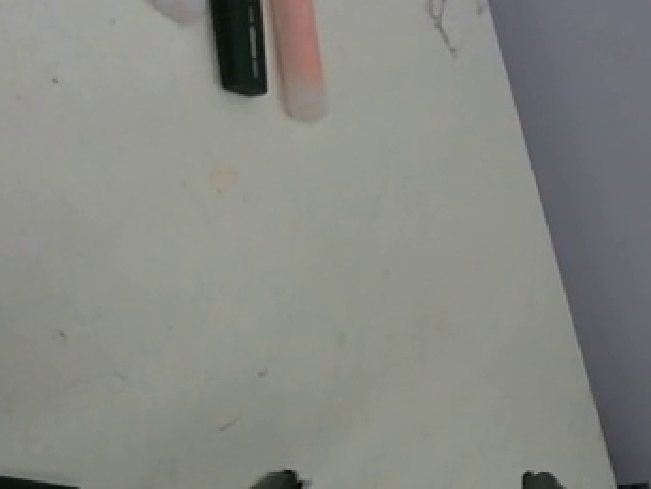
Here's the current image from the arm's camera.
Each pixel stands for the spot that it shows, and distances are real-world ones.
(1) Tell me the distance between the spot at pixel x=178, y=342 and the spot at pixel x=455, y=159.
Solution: It's about 0.282 m.
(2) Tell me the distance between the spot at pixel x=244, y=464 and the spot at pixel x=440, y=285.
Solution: It's about 0.207 m.
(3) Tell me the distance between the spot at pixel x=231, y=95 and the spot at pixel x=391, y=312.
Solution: It's about 0.147 m.
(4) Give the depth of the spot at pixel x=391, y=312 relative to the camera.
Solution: I'd estimate 0.468 m.
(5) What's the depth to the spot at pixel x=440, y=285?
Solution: Estimated at 0.519 m.
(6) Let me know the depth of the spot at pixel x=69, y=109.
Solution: That's 0.330 m.
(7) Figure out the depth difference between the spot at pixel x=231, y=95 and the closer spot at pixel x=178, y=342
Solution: 0.058 m.
